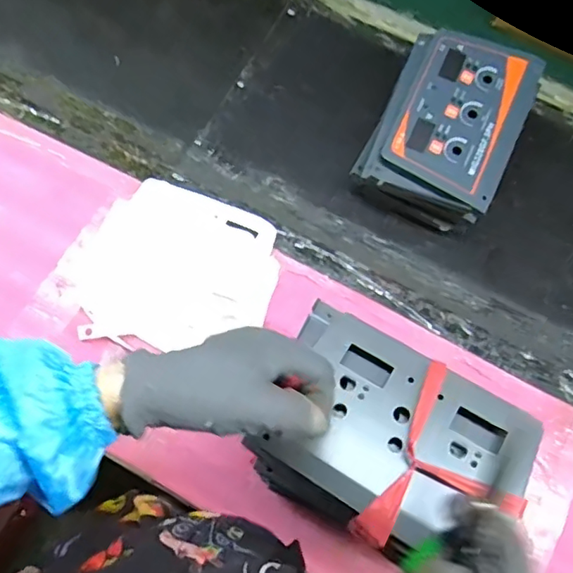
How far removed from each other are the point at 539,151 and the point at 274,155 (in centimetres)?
33.9

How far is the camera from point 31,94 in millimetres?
717

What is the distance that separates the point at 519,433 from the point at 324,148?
1.409ft

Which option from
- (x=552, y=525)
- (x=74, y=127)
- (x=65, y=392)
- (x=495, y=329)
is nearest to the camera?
(x=65, y=392)

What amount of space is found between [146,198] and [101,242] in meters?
0.07

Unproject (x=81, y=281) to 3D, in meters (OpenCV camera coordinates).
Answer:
(-0.233, -0.006, 0.626)

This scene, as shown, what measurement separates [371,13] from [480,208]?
36.0 cm

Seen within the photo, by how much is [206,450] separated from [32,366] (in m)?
0.32

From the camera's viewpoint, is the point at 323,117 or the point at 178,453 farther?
the point at 323,117

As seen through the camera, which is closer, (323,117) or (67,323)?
(67,323)

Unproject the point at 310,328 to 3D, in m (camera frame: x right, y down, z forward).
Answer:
(0.020, 0.035, 0.462)

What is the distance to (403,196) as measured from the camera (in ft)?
1.99

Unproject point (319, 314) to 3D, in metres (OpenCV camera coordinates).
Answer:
(0.029, 0.024, 0.471)

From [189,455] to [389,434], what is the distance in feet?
0.84

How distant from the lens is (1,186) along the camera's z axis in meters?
0.67

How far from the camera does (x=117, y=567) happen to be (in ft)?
1.13

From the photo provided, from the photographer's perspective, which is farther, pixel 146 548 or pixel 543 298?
pixel 543 298

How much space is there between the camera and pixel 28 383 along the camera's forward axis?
0.29m

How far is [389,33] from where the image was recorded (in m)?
0.77

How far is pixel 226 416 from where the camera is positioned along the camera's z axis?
31.8 centimetres

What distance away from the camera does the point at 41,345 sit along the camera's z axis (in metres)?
0.32

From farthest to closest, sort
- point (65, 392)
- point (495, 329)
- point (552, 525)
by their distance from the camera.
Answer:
1. point (495, 329)
2. point (552, 525)
3. point (65, 392)

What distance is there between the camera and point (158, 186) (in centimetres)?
66.3
